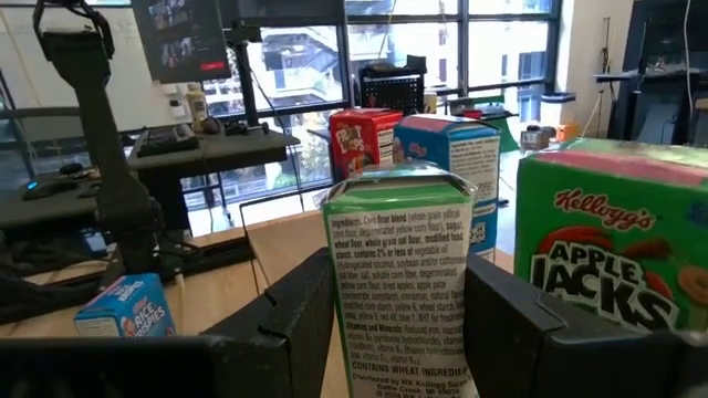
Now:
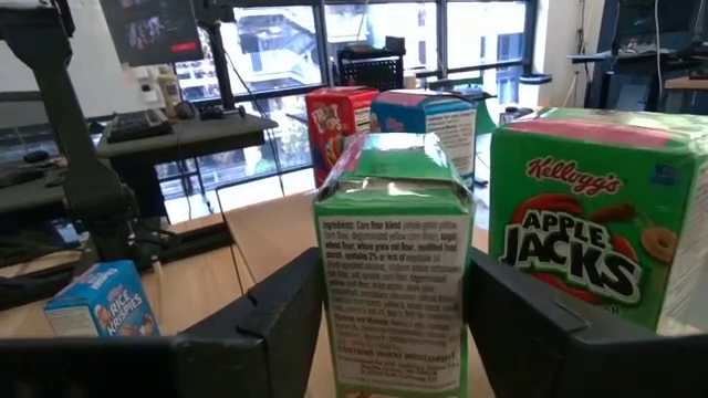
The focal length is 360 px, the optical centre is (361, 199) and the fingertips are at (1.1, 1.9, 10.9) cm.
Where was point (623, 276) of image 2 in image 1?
[658, 316]
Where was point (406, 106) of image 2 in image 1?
[430, 132]
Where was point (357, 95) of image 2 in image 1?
[381, 117]
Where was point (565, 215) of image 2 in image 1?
[595, 248]
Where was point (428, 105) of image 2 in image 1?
[452, 132]
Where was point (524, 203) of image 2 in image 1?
[552, 234]
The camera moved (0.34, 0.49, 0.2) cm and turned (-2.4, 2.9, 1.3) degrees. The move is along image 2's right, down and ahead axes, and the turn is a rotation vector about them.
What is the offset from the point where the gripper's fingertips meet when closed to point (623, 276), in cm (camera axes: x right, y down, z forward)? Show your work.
In image 1: (658, 316)
Lens distortion: small
Corrected for the turn = (658, 316) rotated by (2.4, -2.9, -1.3) degrees = (628, 289)
Parallax in y = 289 - 276 = 13 px
Pixels from centre = 289 - 199 = 90 px
Depth = (focal length × move down - pixels from centre × move ahead) / parallax = (360 × 0.49 - 90 × 0.2) / 13 = (176.4 - 18) / 13 = 158.4 / 13 = 12.2 cm
Right of the camera ≈ 9.0 cm
Down from the camera ≈ 2.7 cm
From the fingertips = (right, down, depth) - fingertips = (9.0, 2.7, 12.2) - (1.1, 1.9, 10.9) = (7.9, 0.8, 1.3) cm
Between the fingers? no
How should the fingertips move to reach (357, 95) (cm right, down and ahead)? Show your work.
In image 1: (381, 117)
Lens distortion: small
Corrected for the turn = (381, 117) rotated by (2.4, -2.9, -1.3) degrees = (361, 101)
Parallax in y = 101 - 95 = 6 px, too small to triangulate
Depth by eye ≈ 34.7 cm
Right of the camera = (x - centre x) × depth / focal length = (357 - 361) × 34.7 / 360 = -0.4 cm
Down from the camera = (y - centre y) × depth / focal length = (95 - 199) × 34.7 / 360 = -10.0 cm
From the fingertips = (right, down, depth) - fingertips = (-0.4, -10.0, 34.7) - (1.1, 1.9, 10.9) = (-1.5, -11.9, 23.8) cm
Between the fingers? no
